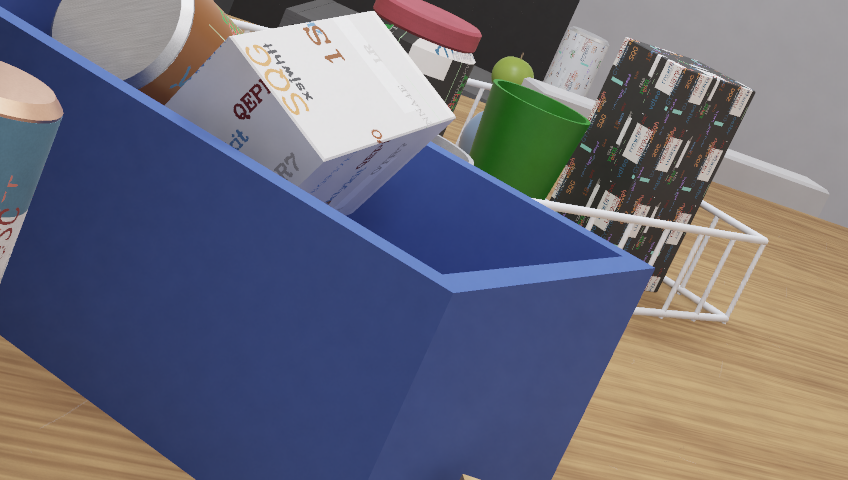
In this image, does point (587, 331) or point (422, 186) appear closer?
point (587, 331)

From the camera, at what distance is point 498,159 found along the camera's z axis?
1.10m

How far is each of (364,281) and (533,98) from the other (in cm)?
60.6

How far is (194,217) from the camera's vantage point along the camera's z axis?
60.8 centimetres

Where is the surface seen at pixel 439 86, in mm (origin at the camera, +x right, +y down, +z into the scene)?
(10, -101, 1030)

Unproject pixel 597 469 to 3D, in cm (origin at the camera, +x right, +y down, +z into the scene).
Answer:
(8.9, 11.8, 80.7)

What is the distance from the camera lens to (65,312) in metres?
0.64

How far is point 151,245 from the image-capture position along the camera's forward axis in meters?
0.62

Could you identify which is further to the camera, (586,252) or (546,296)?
(586,252)

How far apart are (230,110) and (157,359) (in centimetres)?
10.5

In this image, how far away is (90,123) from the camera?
0.63 meters

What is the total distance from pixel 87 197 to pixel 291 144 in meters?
0.09

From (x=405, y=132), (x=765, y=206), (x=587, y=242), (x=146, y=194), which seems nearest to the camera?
(x=146, y=194)

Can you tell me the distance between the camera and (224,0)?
143.22 inches

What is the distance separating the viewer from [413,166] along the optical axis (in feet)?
2.54

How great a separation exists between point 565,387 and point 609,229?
0.45 meters

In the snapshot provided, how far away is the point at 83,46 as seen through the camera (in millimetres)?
702
